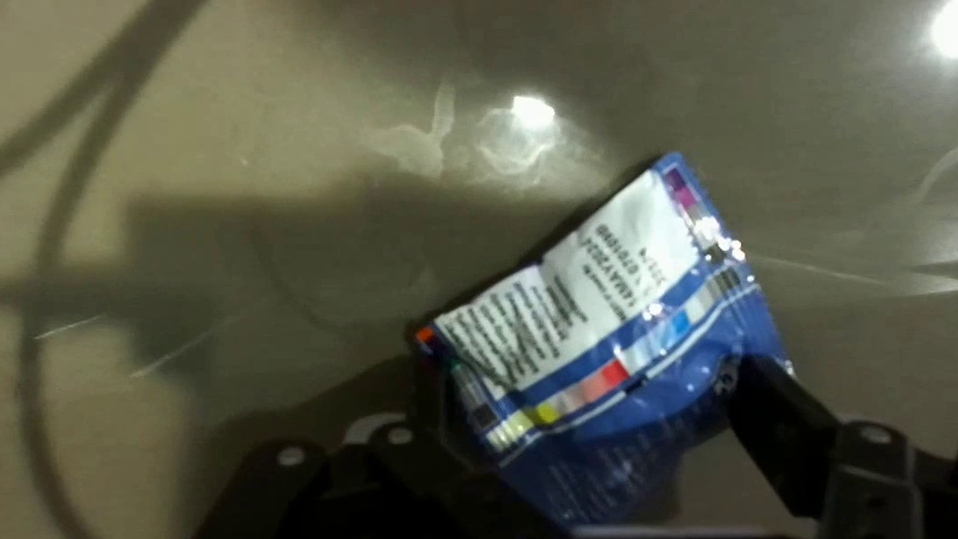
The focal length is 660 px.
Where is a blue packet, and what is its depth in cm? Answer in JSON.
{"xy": [590, 352], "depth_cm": 15.6}
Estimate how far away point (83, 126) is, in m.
0.160
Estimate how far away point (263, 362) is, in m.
0.172
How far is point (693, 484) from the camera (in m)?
0.182
